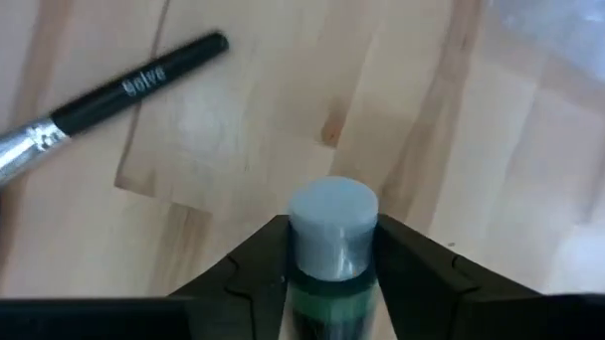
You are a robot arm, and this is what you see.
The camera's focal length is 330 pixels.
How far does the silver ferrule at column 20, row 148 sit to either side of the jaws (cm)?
left by 11.7

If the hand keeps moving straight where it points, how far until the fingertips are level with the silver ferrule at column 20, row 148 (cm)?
1.9

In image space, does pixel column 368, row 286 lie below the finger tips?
yes

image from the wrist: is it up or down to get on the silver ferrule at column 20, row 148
up

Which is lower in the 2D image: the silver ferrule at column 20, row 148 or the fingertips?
the fingertips

